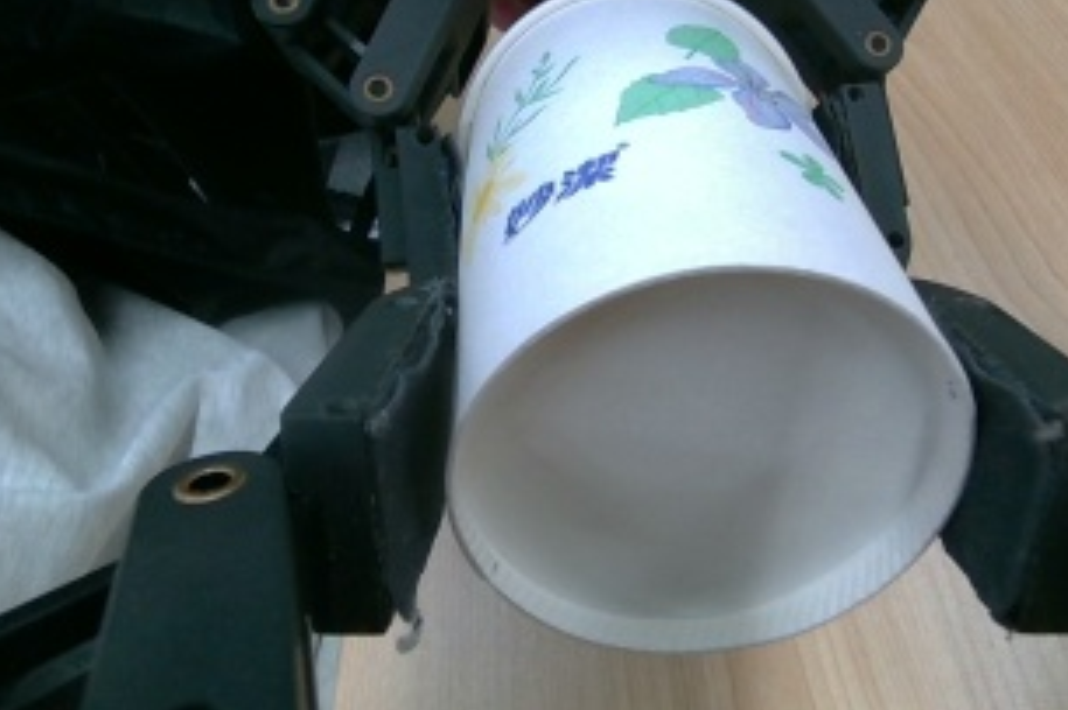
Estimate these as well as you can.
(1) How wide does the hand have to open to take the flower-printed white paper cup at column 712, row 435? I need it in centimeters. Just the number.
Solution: 4.5
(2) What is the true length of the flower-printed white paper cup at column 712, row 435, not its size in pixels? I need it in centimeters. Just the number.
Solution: 8.6
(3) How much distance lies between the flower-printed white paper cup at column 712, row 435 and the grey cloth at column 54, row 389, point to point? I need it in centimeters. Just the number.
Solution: 25.2
